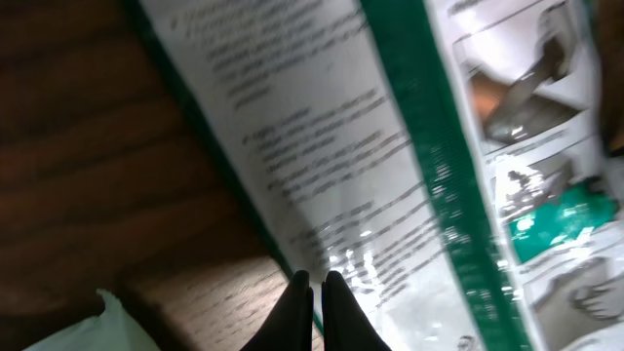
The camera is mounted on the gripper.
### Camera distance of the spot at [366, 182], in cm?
9.9 cm, roughly.

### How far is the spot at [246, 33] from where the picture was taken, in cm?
About 8.5 cm from the camera.

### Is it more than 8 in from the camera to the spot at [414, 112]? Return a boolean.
False

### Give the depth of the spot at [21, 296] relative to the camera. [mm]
About 89 mm.

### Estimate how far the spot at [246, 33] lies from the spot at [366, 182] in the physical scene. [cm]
It comes to 5.5 cm.

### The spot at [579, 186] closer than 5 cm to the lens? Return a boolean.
False

